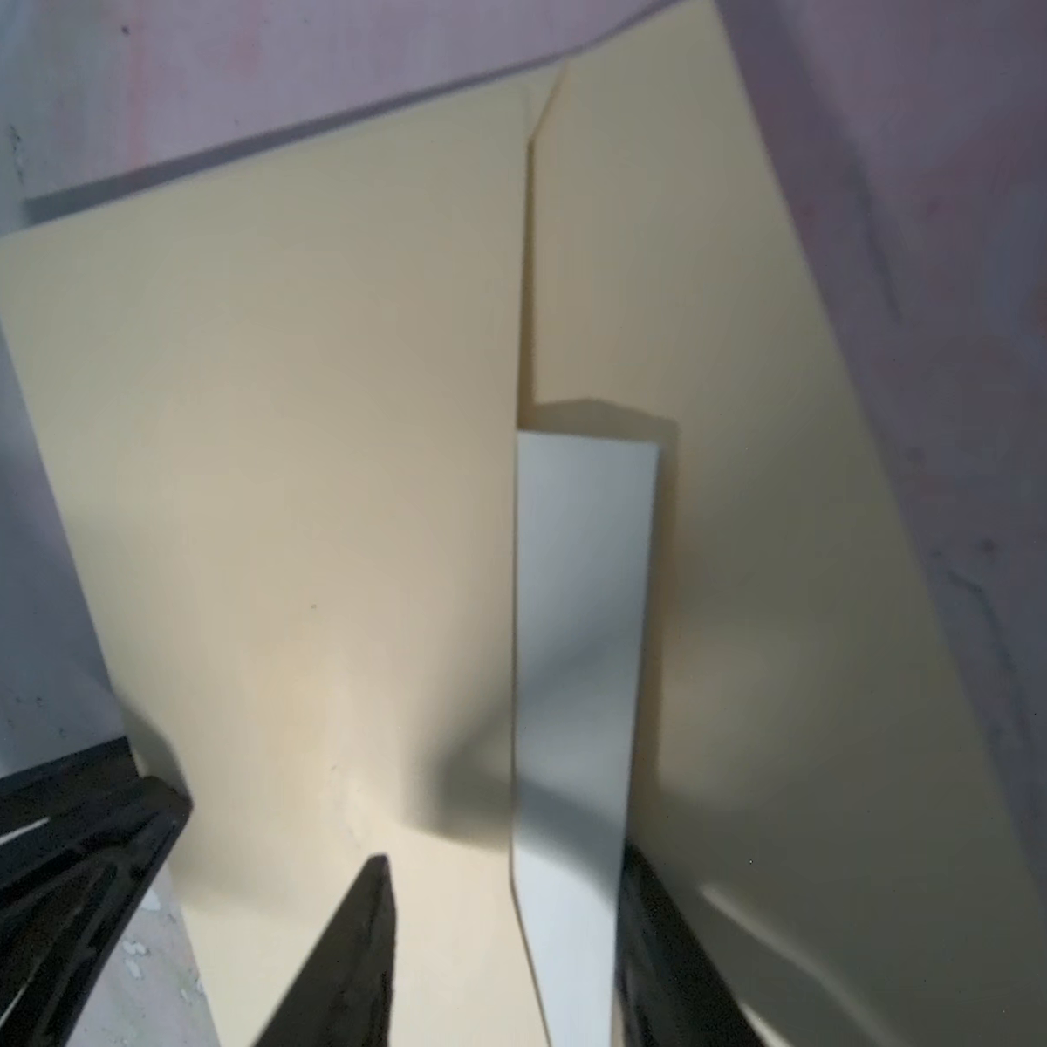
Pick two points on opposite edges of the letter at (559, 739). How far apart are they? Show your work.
Actual span ≈ 1.9 cm
Edges: (514, 736), (633, 746)
Span in the image = √((633 - 514)² + (746 - 736)²) = 119 px
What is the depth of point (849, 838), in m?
0.078
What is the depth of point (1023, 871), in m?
0.071
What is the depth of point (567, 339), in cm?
7.5
